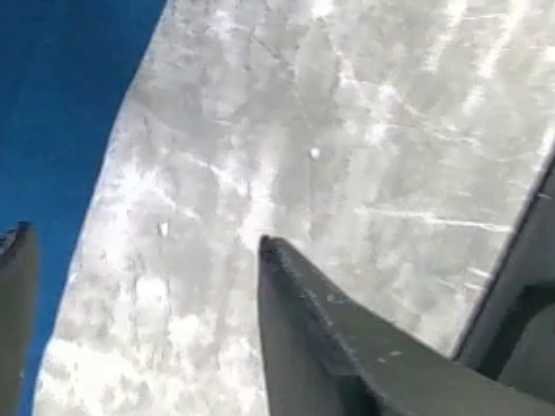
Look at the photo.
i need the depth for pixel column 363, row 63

19.5 cm.

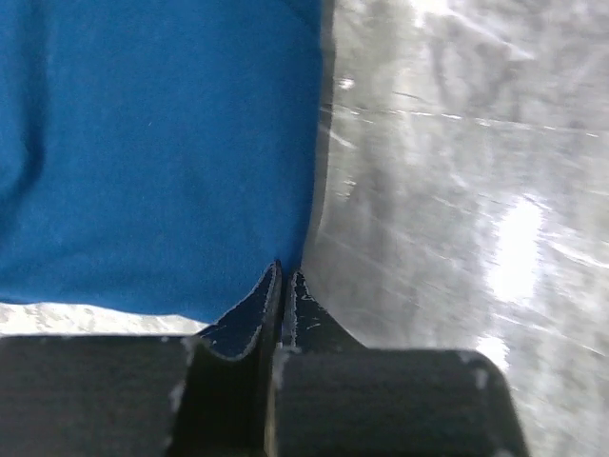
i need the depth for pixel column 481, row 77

12.3 cm.

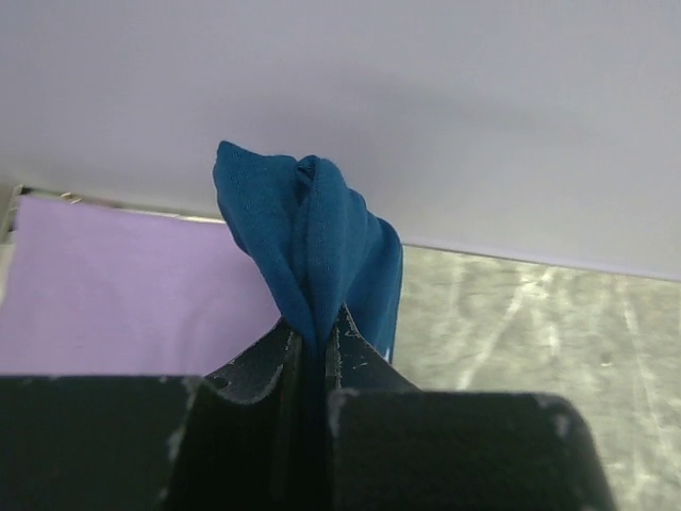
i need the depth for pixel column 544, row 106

20.0 cm.

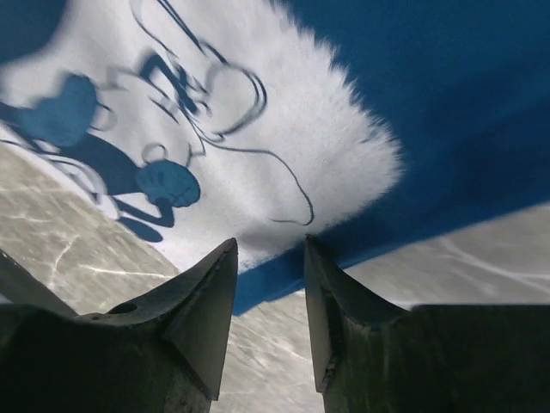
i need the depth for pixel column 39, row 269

33.2 cm.

